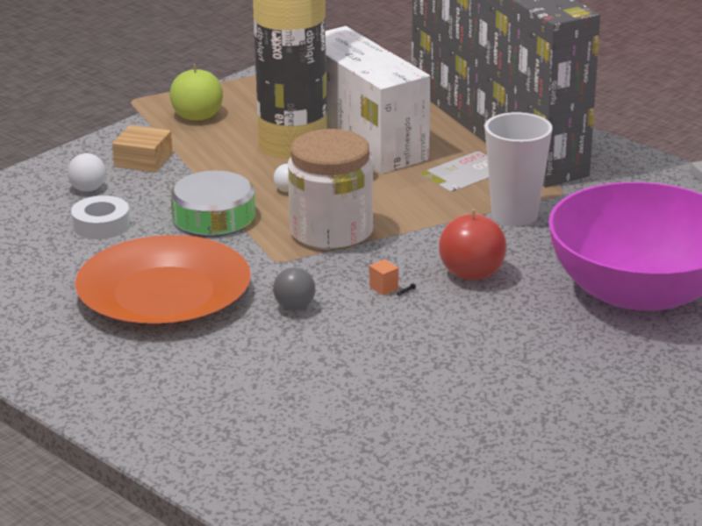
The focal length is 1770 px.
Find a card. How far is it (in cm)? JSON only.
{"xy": [459, 172], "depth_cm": 189.1}
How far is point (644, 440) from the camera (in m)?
1.464
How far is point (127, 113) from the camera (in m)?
4.232
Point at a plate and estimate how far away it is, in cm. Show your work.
Location: (162, 279)
Opposite edges: (75, 284), (249, 273)
Span in pixels = sqrt((249 - 75)^2 + (284 - 273)^2) = 174 px
Real span: about 16.3 cm
Depth = focal length * real span / span in pixels = 1770 * 16.3 / 174 = 165.8 cm
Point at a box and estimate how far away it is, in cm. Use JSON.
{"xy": [514, 68], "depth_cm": 185.8}
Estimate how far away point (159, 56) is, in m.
4.531
